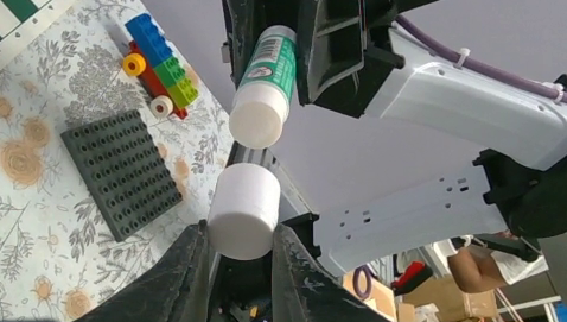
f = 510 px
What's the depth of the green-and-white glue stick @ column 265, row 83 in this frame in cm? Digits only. 17.1
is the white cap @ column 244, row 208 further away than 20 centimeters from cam No.
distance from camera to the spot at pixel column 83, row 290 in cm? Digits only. 46.4
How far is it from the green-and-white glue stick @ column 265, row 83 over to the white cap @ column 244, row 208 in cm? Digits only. 5.2
